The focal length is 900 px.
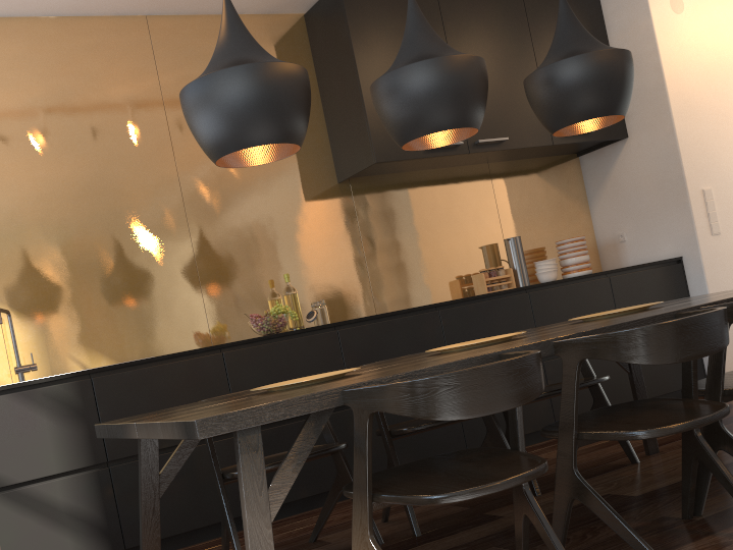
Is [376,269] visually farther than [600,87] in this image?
Yes

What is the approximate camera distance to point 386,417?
462 cm

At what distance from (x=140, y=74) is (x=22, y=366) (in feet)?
5.74

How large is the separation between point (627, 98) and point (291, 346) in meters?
1.94

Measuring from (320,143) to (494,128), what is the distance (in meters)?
1.06

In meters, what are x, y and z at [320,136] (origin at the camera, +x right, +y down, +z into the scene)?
(-0.28, -0.83, 5.51)

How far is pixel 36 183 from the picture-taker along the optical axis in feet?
15.3

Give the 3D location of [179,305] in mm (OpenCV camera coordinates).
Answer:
(-1025, 165, 4914)

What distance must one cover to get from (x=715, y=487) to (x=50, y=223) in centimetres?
338

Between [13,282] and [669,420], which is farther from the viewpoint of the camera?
[13,282]

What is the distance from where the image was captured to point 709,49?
6025mm

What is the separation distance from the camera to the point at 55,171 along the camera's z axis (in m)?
4.70

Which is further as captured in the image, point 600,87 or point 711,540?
point 600,87

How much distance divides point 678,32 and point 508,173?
4.45 feet

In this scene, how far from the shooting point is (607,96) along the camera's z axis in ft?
11.1

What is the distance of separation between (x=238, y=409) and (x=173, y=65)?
3465 millimetres

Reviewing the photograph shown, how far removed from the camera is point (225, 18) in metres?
2.85

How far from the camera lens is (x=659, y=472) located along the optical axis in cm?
372

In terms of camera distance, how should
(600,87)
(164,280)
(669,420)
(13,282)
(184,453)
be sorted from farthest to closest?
(164,280) → (13,282) → (600,87) → (184,453) → (669,420)

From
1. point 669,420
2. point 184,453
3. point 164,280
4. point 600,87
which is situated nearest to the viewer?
point 669,420

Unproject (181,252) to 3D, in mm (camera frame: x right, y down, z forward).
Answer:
(-1021, -126, 4969)

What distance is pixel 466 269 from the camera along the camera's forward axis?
231 inches

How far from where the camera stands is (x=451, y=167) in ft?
19.5
